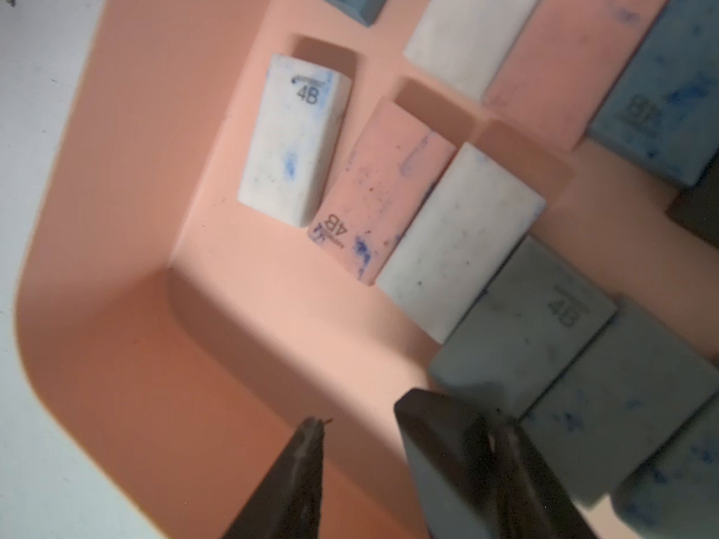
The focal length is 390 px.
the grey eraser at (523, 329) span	4 centimeters
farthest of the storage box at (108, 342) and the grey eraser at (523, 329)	The storage box
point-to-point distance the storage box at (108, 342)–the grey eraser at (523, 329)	13 centimeters
